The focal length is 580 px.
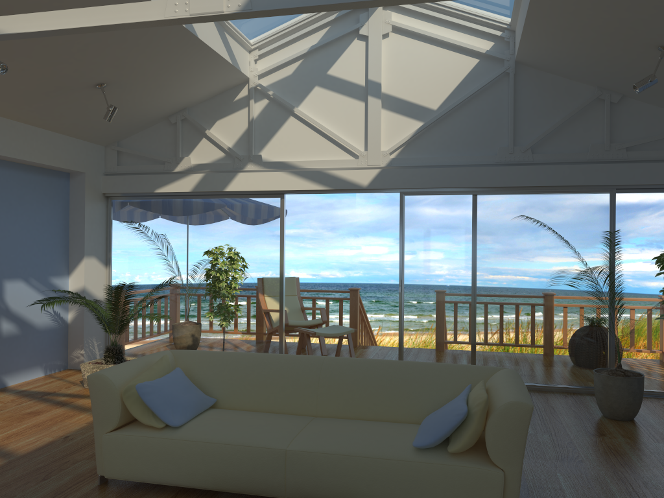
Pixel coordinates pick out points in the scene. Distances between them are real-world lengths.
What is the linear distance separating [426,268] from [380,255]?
6.72 meters

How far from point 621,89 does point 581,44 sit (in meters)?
0.94

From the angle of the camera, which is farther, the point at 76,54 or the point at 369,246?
the point at 369,246

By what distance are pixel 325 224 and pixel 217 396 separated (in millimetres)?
9106

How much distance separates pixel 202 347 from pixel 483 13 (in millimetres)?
4625

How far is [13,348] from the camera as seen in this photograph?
18.6 feet

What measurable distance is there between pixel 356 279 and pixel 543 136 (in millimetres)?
7438

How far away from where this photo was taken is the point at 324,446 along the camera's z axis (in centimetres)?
297

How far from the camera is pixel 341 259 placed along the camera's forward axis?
12.7 m

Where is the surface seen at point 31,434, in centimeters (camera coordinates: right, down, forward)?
(-218, 135, 417)

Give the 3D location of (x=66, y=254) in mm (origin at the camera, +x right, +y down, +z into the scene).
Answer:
(-2966, 62, 6422)

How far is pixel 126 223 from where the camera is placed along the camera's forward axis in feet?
22.2

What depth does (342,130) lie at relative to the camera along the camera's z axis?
20.2 feet

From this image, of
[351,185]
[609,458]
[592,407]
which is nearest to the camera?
[609,458]

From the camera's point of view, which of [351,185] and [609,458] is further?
[351,185]

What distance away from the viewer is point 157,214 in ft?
21.9

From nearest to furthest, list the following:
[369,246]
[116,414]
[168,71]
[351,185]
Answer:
[116,414] < [168,71] < [351,185] < [369,246]

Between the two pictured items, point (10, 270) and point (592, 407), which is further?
point (10, 270)

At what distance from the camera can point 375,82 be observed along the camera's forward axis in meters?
6.01

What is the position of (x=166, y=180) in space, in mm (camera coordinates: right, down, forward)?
(-1878, -775, 6519)

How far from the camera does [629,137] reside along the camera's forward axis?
217 inches

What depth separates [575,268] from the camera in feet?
18.3

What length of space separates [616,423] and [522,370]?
3.93 feet
